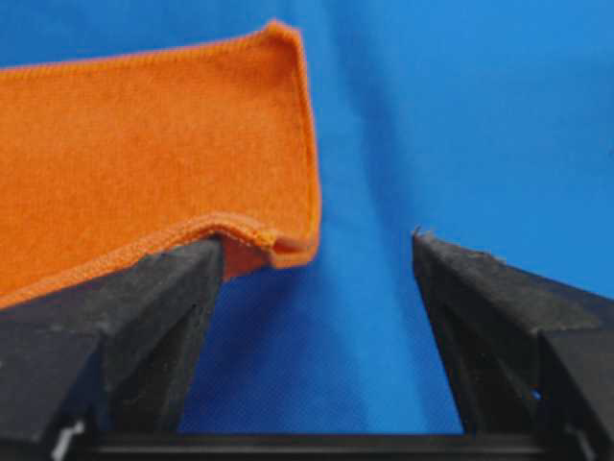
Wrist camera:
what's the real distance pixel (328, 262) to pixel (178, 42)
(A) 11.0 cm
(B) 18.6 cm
(A) 11.0 cm

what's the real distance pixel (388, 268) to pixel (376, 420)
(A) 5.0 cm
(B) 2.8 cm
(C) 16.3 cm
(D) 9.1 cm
(A) 5.0 cm

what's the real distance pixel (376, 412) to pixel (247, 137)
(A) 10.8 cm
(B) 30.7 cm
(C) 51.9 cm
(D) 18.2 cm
(A) 10.8 cm

